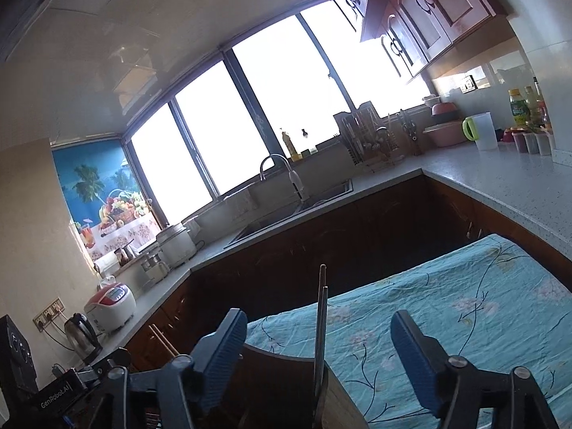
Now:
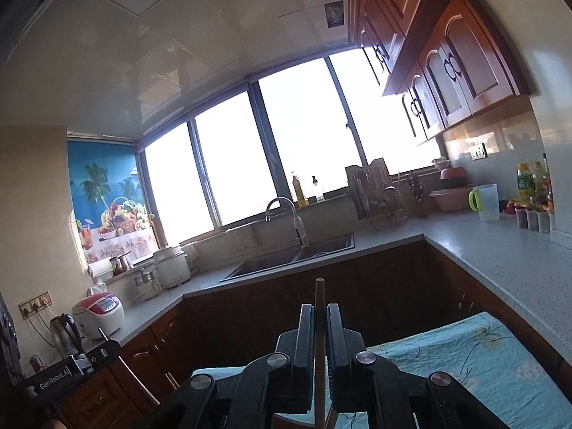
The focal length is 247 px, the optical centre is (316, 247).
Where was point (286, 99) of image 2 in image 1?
[263, 60]
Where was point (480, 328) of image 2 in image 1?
[491, 249]
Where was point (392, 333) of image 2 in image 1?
hidden
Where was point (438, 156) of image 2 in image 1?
[428, 94]
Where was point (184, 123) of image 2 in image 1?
[165, 104]
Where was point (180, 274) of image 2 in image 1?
[185, 250]
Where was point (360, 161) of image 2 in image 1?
[347, 107]
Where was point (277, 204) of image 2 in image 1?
[270, 163]
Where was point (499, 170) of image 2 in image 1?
[491, 99]
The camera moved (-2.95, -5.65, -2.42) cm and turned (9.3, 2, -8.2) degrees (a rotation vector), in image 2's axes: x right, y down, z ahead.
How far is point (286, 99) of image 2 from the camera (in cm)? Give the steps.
Match in image 1: (263, 60)
Lens distortion: too large to triangulate
Estimated depth ≈ 171.0 cm
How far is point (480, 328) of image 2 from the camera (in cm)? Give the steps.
Match in image 1: (491, 249)
Lens distortion: too large to triangulate
Estimated depth ≈ 41.5 cm
